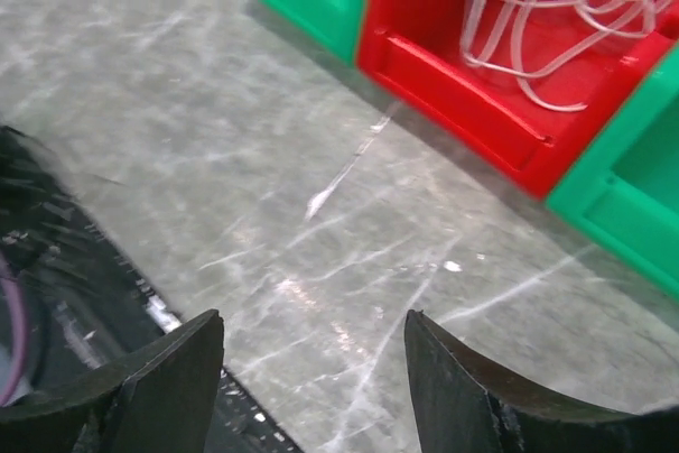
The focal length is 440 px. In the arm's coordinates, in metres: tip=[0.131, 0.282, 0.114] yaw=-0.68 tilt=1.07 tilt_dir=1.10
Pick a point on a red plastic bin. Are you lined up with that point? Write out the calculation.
Red plastic bin: pixel (408, 53)
Spot straight below the gripper: (387, 326)
Gap right in the picture ≈ 0.024 m
Gap up in the picture ≈ 0.129 m
Picture right, in the arm's axes = (cos(yaw), sin(yaw)) = (cos(-0.68), sin(-0.68)) = (0.778, -0.629)
Picture up, in the arm's axes = (-sin(yaw), cos(yaw)) = (0.629, 0.778)
Move = gap right × picture right + gap up × picture up = 0.024 × (0.778, -0.629) + 0.129 × (0.629, 0.778) = (0.100, 0.085) m
New position = tip + move = (0.131, 0.282) + (0.100, 0.085) = (0.231, 0.367) m
Distance to move = √(0.100² + 0.085²) = 0.131 m
Lined up (within 0.02 m)? 0.131 ≥ 0.02, so no
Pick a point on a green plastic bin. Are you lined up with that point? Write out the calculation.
Green plastic bin: pixel (617, 193)
Spot straight below the gripper: (387, 326)
Gap right in the picture ≈ 0.106 m
Gap up in the picture ≈ 0.051 m
Picture right, in the arm's axes = (cos(yaw), sin(yaw)) = (cos(-0.68), sin(-0.68)) = (0.778, -0.629)
Picture up, in the arm's axes = (-sin(yaw), cos(yaw)) = (0.629, 0.778)
Move = gap right × picture right + gap up × picture up = 0.106 × (0.778, -0.629) + 0.051 × (0.629, 0.778) = (0.115, -0.027) m
New position = tip + move = (0.131, 0.282) + (0.115, -0.027) = (0.246, 0.255) m
Distance to move = √(0.115² + (-0.027)²) = 0.118 m
Lined up (within 0.02 m)? 0.118 ≥ 0.02, so no
